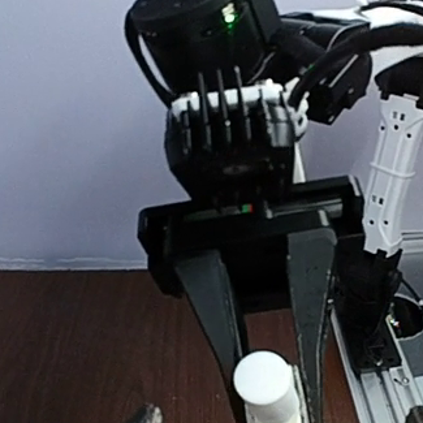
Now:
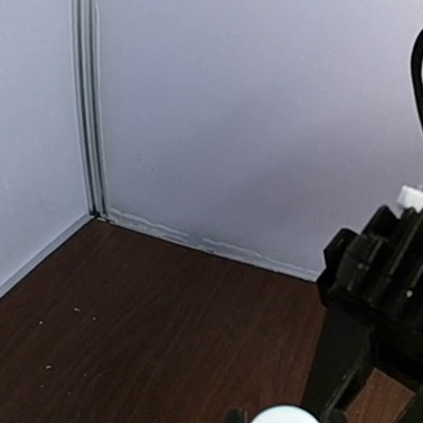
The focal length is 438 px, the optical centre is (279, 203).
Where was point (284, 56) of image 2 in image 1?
[83, 69]
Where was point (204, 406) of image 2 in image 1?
[97, 408]
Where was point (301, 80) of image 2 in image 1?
[103, 86]
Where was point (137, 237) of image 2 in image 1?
out of view
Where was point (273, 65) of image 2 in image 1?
[76, 80]
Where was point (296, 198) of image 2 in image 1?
[126, 197]
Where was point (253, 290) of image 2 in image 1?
[112, 293]
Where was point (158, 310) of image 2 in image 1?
[32, 336]
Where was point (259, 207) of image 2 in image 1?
[97, 215]
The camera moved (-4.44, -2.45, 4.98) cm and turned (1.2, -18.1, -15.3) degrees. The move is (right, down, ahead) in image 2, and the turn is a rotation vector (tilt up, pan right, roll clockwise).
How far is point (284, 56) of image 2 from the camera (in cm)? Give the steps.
In image 1: (83, 69)
Lens distortion: too large to triangulate
Depth ≈ 61.2 cm
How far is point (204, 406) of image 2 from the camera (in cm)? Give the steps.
In image 1: (97, 408)
Lens distortion: too large to triangulate
Depth ≈ 48.7 cm
